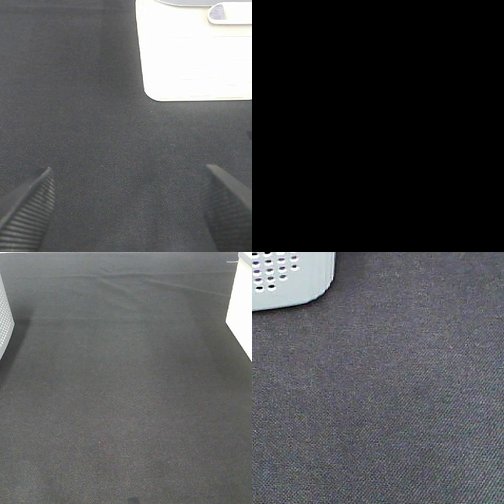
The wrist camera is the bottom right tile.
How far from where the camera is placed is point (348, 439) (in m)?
0.377

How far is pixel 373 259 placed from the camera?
47.2 cm

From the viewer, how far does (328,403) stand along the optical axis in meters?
0.391

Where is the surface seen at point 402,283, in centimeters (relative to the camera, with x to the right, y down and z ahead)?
(2.2, -8.2, 45.7)

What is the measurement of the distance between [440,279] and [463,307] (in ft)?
0.118

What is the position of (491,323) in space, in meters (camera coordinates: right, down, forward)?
(0.092, -0.046, 0.442)

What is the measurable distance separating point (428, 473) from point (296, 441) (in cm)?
9.2

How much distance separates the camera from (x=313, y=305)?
1.441ft

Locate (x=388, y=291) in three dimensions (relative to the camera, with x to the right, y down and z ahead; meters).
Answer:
(0.010, -0.075, 0.452)

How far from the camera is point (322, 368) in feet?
1.334

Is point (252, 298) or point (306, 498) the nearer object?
point (306, 498)

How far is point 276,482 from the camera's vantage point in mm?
357

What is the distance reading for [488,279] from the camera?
18.43 inches

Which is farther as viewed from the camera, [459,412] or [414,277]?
[414,277]

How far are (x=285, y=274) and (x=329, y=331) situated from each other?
62mm

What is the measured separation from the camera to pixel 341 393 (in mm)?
396

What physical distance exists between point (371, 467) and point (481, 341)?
0.140 meters

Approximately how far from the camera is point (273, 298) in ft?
1.359

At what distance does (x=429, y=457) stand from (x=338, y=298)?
15.6 cm

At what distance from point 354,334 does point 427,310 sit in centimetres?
6.7

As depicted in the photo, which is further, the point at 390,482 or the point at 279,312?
the point at 279,312
